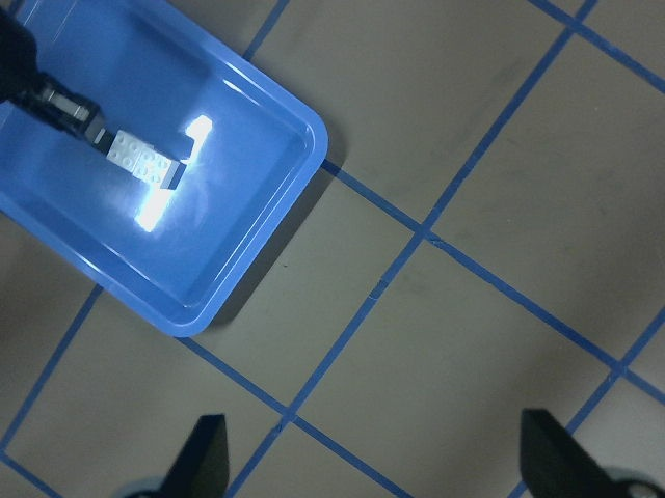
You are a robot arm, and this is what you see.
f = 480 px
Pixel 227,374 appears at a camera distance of 51.8 centimetres.
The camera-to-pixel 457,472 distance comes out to 50.2 centimetres.
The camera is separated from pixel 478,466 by 49.9 centimetres.
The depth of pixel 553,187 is 46.7 centimetres.
